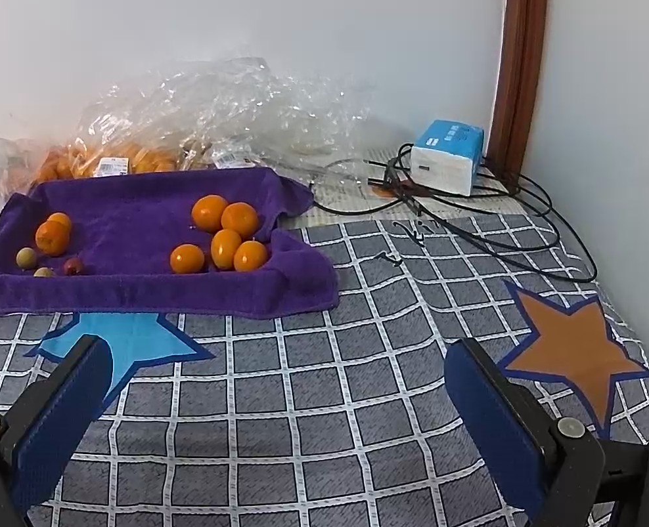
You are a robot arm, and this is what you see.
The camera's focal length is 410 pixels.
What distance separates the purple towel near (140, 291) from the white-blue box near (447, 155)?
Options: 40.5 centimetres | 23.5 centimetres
40.5 centimetres
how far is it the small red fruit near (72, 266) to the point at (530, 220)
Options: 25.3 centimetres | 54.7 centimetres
54.7 centimetres
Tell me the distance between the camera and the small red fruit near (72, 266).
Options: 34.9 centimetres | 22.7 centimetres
34.9 centimetres
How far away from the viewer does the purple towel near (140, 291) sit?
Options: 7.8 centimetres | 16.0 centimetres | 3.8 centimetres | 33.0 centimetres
33.0 centimetres
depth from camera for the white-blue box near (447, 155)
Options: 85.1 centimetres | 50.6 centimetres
50.6 centimetres
